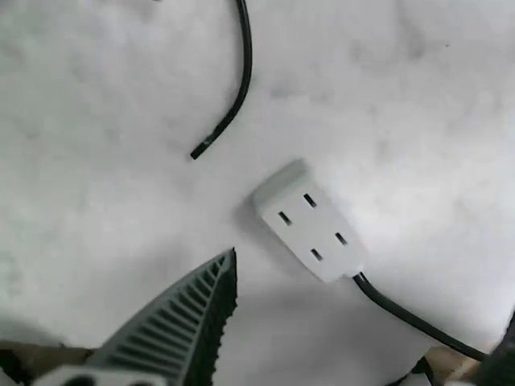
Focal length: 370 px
Input: To grasp the white socket block, what opening width is needed (mm)? Return JSON.
Output: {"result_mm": 28}
Input: Distance between the table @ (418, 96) and the white socket block @ (310, 221) please
I need it in mm. Return JSON.
Output: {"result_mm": 66}
Input: How far off is the white socket block from whoever took this picture (mm)? Return JSON.
Output: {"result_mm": 162}
